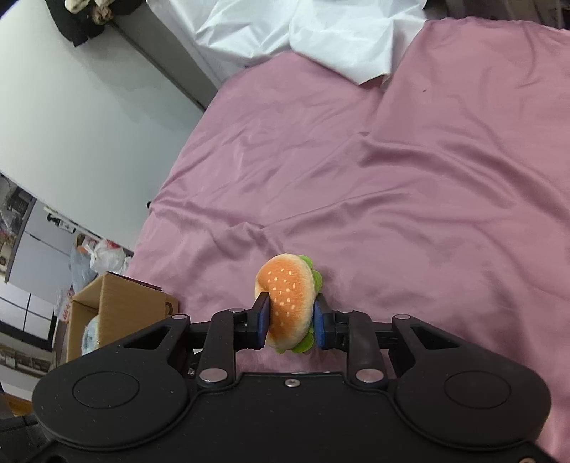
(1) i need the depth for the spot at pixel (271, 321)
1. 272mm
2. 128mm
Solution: 2
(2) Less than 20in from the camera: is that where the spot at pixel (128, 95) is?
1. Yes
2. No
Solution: 2
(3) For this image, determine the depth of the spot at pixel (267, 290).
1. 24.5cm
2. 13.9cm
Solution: 2
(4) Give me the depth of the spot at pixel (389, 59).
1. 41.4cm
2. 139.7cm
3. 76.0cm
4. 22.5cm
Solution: 4
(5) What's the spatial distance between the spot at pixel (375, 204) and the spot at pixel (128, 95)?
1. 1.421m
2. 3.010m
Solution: 1
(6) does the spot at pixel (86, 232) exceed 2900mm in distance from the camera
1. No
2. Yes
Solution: 1
